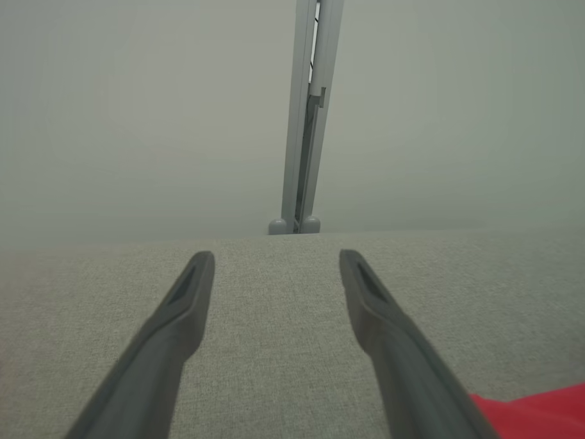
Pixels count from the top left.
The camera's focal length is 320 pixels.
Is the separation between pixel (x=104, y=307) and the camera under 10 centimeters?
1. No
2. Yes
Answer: 1.
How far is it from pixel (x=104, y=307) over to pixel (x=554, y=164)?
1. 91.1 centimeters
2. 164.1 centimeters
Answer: 1.
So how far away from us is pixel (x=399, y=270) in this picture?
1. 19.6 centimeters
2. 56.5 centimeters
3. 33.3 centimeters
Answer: 3.
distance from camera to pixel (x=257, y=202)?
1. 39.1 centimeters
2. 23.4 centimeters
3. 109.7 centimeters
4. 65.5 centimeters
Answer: 4.
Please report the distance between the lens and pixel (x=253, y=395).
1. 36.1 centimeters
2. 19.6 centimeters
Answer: 2.
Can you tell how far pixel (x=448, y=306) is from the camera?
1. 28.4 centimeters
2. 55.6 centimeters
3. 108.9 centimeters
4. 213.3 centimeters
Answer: 1.
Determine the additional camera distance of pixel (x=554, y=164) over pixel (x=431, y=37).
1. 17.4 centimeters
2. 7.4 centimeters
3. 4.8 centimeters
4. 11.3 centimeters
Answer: 1.
